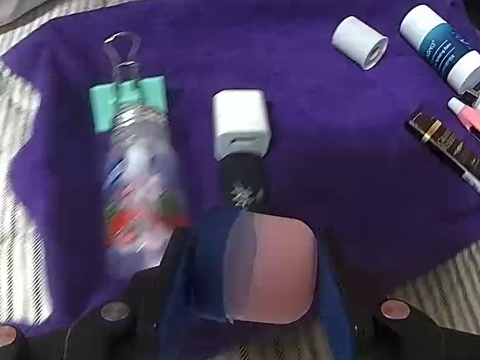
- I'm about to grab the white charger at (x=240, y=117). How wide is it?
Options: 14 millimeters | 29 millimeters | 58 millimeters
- 29 millimeters
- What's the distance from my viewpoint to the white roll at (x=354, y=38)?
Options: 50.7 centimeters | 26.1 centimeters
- 26.1 centimeters
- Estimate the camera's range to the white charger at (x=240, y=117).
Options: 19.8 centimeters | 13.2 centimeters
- 19.8 centimeters
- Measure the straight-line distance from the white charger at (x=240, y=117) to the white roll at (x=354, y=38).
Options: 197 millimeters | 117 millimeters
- 117 millimeters
